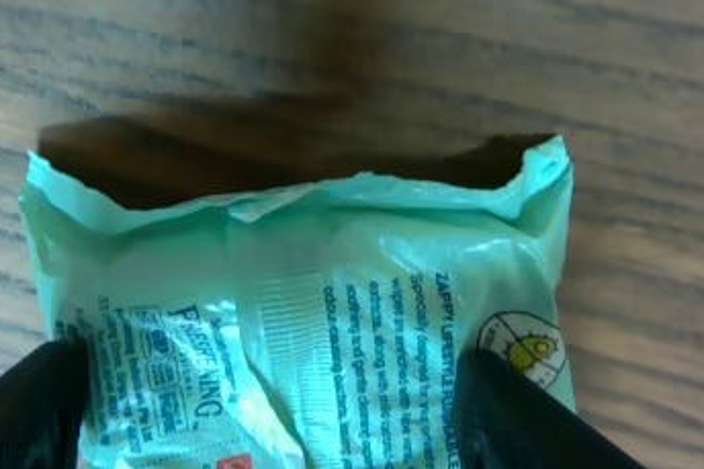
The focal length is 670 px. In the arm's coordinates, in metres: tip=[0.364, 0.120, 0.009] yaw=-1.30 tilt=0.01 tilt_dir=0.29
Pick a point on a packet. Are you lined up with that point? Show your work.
Packet: at (277, 310)
Where the gripper would land: (273, 380)
Offset right in the picture ≈ 0.001 m
Offset up in the picture ≈ 0.014 m
Picture right, in the arm's axes = (cos(yaw), sin(yaw)) = (cos(-1.30), sin(-1.30)) = (0.267, -0.964)
Picture up, in the arm's axes = (-sin(yaw), cos(yaw)) = (0.964, 0.267)
Move = offset right * picture right + offset up * picture up = 0.001 * (0.267, -0.964) + 0.014 * (0.964, 0.267) = (0.014, 0.003) m
Target = tip + move = (0.364, 0.120) + (0.014, 0.003) = (0.378, 0.123) m
Distance to move = sqrt(0.014^2 + 0.003^2) = 0.014 m
Lined up (within 0.02 m)? 0.014 < 0.02, so yes
